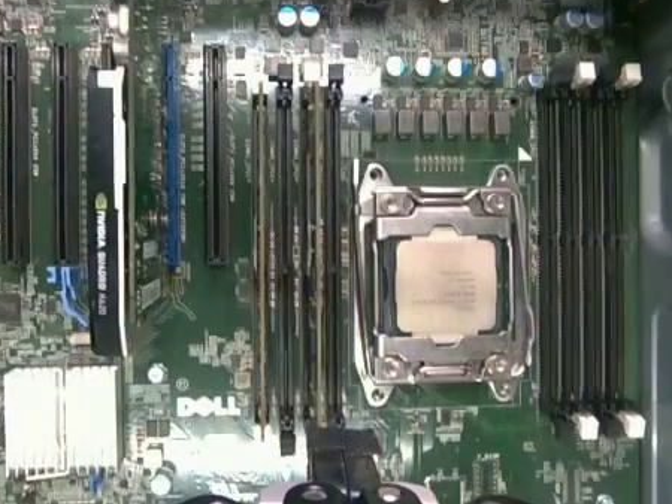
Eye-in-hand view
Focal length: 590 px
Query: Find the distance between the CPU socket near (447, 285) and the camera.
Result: roughly 25.3 centimetres
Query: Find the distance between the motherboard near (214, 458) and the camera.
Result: roughly 25.0 centimetres
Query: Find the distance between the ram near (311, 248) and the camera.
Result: roughly 25.1 centimetres
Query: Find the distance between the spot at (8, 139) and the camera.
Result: roughly 23.0 centimetres
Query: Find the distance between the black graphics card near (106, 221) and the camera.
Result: roughly 17.4 centimetres
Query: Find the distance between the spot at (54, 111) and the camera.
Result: roughly 23.4 centimetres
